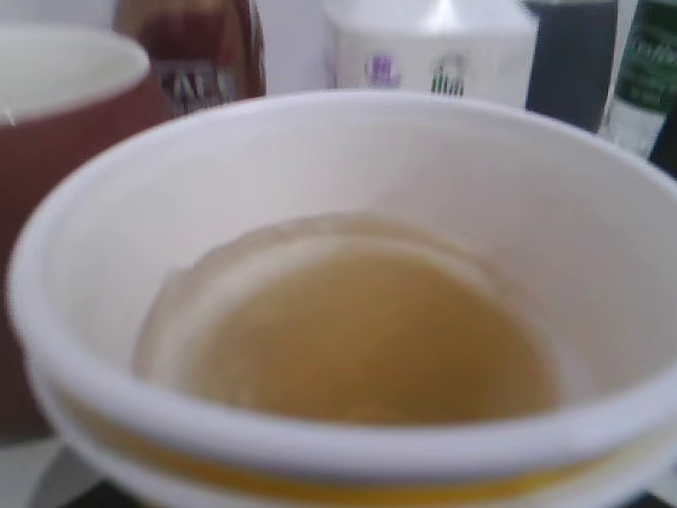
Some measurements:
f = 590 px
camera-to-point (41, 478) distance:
0.134 m
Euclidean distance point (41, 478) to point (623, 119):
0.301 m
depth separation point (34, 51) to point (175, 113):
0.051 m
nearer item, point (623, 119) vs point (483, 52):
point (483, 52)
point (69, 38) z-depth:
0.160 m
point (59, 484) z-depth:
0.133 m
